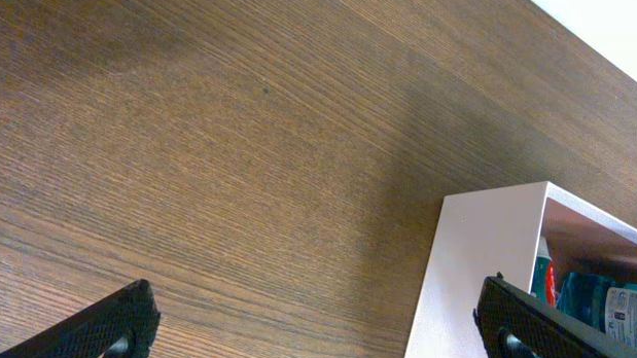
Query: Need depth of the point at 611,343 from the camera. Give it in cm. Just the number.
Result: 5.9
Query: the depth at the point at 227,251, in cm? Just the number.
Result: 22.6
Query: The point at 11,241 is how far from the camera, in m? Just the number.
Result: 0.188
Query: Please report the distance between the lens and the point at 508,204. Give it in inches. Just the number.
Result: 8.8
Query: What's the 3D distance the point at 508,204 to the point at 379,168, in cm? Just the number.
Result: 9.7
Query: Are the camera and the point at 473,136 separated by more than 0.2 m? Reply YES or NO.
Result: YES
